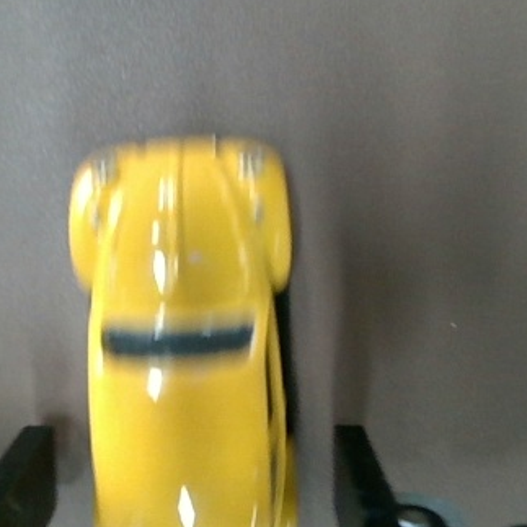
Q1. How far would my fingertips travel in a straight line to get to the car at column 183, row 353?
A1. 53 mm

